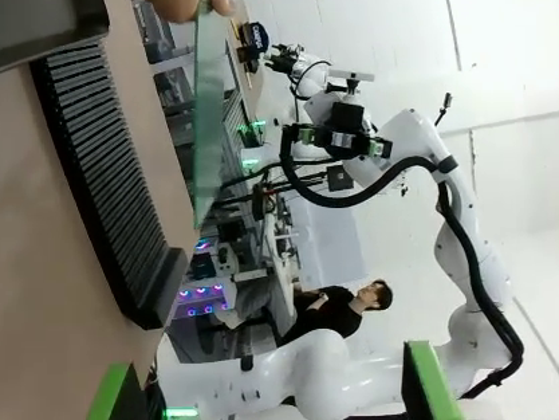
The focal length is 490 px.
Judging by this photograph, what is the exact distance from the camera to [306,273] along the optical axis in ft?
8.98

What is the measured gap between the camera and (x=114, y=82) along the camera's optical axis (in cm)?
70.2

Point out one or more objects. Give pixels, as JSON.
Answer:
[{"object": "held PCB", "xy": [209, 112]}]

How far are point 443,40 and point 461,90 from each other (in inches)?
18.91

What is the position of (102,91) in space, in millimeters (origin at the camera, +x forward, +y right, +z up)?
(617, -239, 162)

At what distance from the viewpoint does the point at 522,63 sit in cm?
392.8

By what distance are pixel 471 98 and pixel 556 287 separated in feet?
6.13

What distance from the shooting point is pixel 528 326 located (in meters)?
3.56

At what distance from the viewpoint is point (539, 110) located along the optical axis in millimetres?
4088

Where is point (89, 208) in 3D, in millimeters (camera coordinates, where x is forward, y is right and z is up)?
(542, -224, 3)

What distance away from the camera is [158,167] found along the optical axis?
842 millimetres

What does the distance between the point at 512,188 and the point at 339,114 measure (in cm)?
428.0

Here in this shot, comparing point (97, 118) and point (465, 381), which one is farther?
point (465, 381)

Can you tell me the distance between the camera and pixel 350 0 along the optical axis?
3818 mm

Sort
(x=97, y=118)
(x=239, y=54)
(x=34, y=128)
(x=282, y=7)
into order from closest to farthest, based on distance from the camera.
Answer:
1. (x=34, y=128)
2. (x=97, y=118)
3. (x=239, y=54)
4. (x=282, y=7)

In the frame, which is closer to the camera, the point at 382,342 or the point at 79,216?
the point at 79,216

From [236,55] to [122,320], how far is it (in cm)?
177.5

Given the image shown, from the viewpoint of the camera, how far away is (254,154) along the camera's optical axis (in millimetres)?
2493
